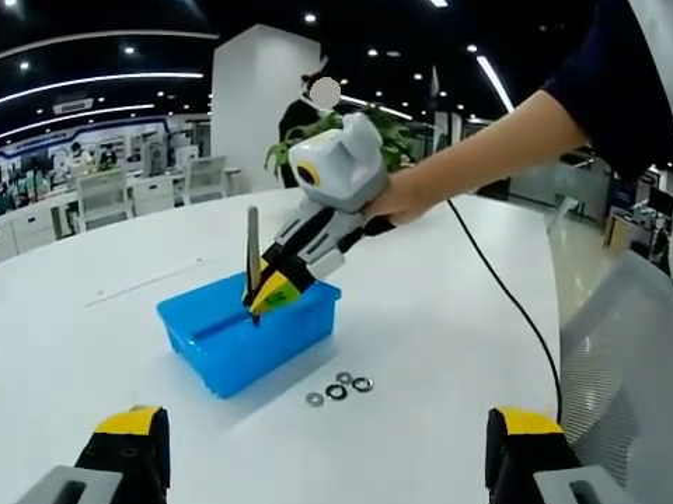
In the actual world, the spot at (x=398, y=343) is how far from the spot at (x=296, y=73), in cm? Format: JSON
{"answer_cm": 381.2}
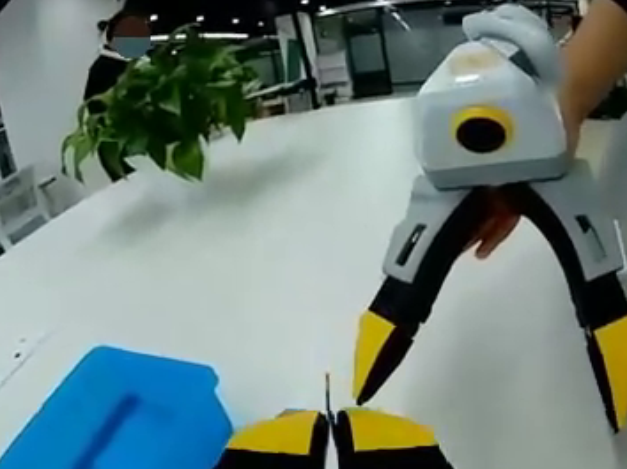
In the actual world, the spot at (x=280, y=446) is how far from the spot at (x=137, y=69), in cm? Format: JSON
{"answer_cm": 73.0}
